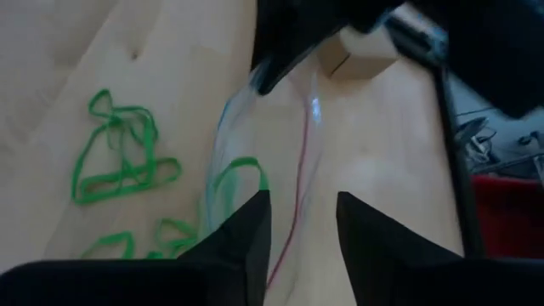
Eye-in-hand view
hand move to the small cardboard box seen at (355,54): 0.09m to the right / 0.05m up / 0.29m forward
